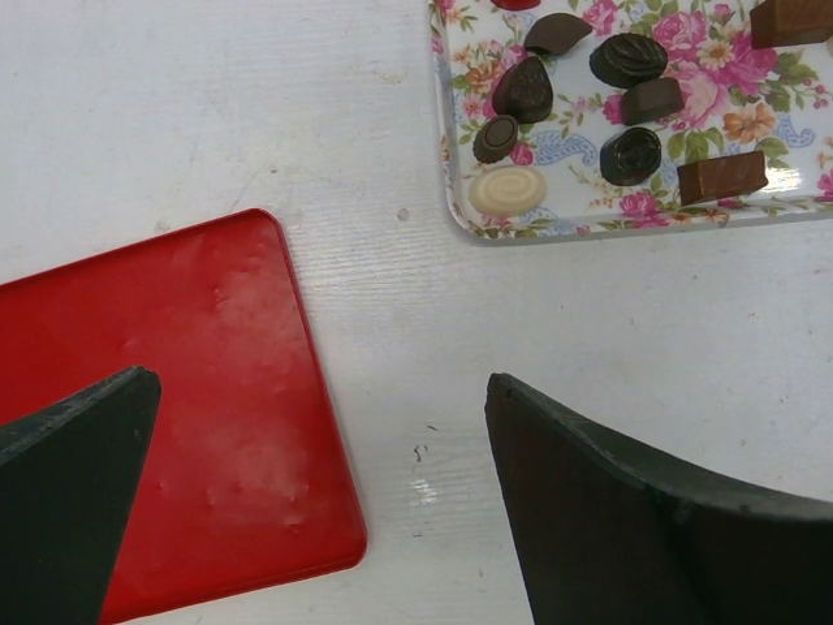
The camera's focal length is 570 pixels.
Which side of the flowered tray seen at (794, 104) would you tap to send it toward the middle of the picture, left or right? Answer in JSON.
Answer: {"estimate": "right"}
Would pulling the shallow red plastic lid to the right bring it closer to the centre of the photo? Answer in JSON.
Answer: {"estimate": "yes"}
